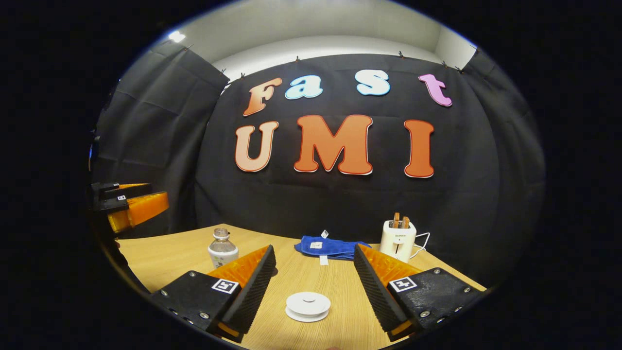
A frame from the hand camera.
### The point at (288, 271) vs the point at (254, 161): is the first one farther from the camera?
No

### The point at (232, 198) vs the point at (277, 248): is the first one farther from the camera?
Yes

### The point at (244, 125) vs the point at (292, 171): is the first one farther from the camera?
Yes

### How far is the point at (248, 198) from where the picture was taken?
82.6cm

